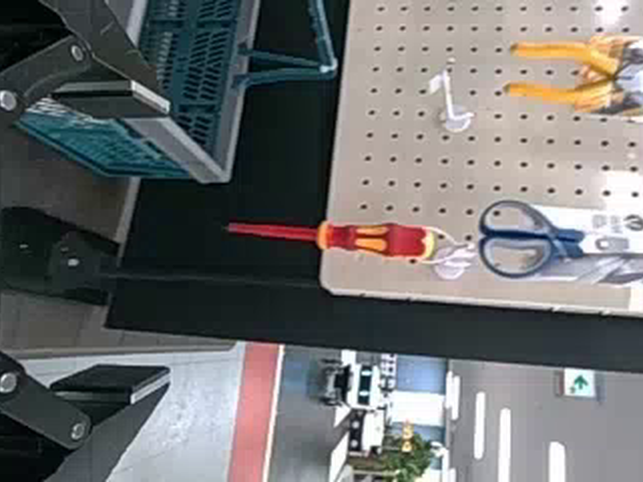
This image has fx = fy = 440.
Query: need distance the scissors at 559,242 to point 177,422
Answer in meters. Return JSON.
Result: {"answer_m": 2.56}
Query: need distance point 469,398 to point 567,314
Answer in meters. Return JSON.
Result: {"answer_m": 3.86}
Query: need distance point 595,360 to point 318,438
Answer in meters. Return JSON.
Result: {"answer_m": 4.70}
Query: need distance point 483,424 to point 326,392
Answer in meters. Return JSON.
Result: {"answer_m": 1.83}
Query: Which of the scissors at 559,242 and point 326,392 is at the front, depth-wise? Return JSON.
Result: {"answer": "scissors at 559,242"}
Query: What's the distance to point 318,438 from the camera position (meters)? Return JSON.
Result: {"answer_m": 4.68}
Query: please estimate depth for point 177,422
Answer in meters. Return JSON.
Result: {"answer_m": 2.49}
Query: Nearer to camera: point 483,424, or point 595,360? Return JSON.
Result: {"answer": "point 595,360"}
